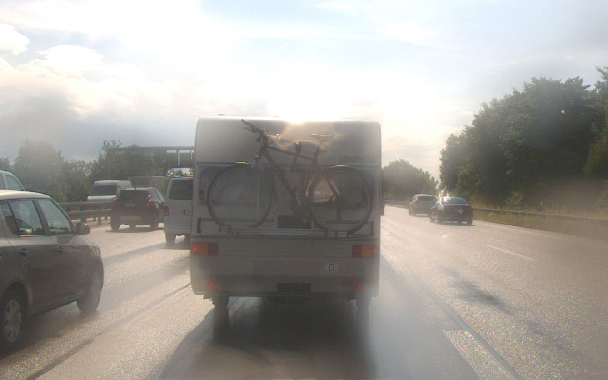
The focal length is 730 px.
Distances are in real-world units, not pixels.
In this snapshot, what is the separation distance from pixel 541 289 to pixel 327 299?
5.35 meters

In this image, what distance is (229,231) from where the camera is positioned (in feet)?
25.5

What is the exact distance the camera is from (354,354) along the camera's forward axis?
8.08m

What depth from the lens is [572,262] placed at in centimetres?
1704

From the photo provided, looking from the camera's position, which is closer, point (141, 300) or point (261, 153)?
point (261, 153)

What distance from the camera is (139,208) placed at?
29170mm

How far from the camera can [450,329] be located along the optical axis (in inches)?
328

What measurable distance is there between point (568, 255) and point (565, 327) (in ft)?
37.4

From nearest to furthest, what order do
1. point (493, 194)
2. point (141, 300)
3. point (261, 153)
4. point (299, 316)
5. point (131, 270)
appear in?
point (261, 153) < point (299, 316) < point (141, 300) < point (131, 270) < point (493, 194)

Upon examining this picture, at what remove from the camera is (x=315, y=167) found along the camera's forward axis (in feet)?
25.9

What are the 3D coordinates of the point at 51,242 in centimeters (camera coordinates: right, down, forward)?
(-275, 54, 825)

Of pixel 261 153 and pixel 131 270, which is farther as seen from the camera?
pixel 131 270

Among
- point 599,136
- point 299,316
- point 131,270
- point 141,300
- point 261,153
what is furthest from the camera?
point 599,136

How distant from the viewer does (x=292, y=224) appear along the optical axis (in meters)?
8.11

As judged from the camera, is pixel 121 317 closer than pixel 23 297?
No

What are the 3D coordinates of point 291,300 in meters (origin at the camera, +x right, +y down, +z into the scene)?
(-0.15, 1.22, 8.52)

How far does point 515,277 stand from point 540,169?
1456 inches

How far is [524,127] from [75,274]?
4229cm

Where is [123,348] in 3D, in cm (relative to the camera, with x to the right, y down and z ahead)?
(-178, 150, 741)

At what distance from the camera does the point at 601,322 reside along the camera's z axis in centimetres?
884

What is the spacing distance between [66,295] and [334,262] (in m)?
2.93

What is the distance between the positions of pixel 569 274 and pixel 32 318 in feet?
34.6

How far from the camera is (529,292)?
11.5 meters
